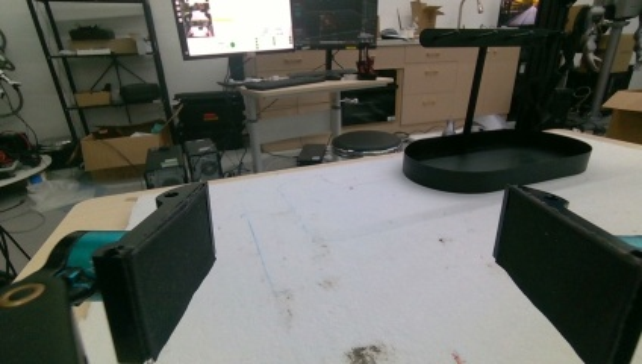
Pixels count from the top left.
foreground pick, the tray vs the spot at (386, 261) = spot at (386, 261)
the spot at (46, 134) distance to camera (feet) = 8.7
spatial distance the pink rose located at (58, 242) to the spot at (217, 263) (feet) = not in the image
